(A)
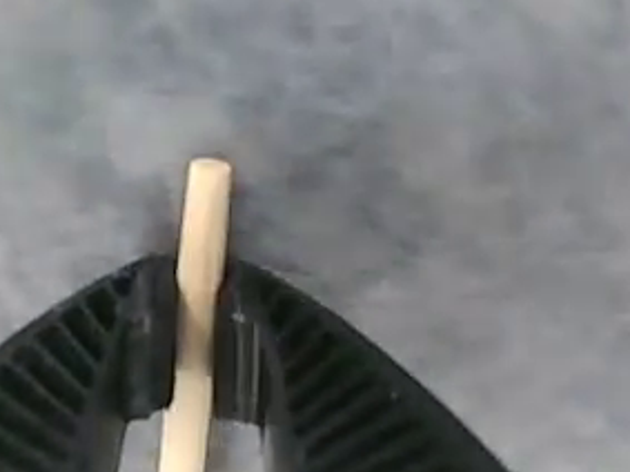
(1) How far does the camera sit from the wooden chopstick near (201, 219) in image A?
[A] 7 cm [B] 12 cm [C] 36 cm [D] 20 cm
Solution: [B]
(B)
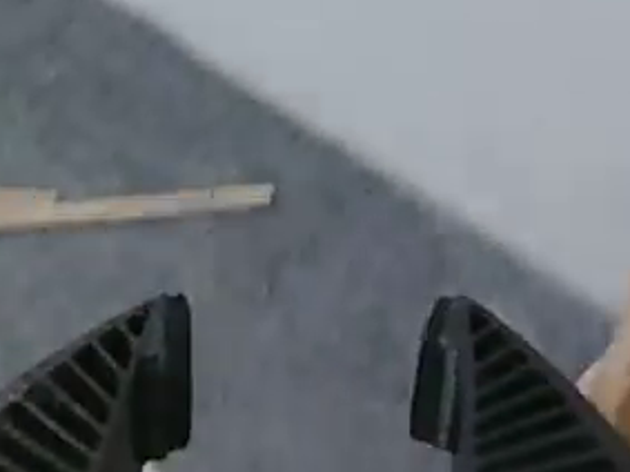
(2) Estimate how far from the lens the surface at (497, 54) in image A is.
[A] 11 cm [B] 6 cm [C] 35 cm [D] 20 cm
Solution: [A]
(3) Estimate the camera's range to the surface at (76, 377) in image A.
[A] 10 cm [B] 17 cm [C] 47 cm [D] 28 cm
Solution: [A]
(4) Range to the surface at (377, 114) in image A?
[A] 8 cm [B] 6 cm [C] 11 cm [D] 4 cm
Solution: [C]
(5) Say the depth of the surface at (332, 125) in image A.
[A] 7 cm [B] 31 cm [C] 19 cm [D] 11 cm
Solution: [D]
